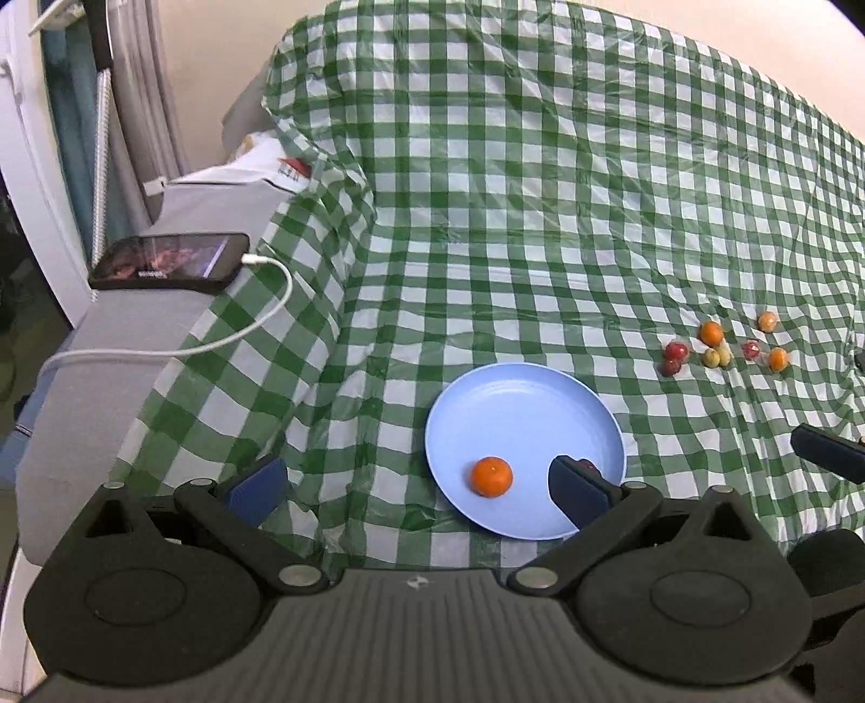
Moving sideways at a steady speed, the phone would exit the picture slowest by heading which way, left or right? right
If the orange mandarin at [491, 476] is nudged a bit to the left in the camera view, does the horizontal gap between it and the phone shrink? yes
